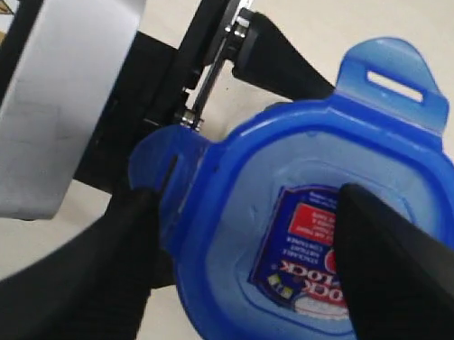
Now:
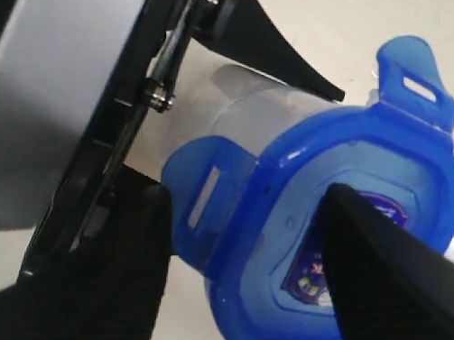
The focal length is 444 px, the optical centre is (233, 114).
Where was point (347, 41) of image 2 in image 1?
hidden
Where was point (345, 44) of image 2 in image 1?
hidden
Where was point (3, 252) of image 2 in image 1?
hidden
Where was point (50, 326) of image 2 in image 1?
on the gripper
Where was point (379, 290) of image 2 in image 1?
on the gripper
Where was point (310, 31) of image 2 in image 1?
hidden
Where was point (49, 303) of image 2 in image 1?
on the gripper
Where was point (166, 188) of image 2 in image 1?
on the gripper
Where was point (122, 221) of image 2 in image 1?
on the gripper
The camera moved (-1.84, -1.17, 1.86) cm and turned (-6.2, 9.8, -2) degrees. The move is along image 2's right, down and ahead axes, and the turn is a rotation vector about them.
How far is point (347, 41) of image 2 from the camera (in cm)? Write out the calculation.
In image 1: hidden, so can't triangulate
Depth by eye ≈ 30.3 cm
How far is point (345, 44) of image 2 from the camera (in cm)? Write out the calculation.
In image 1: hidden, so can't triangulate
Depth by eye ≈ 30.3 cm
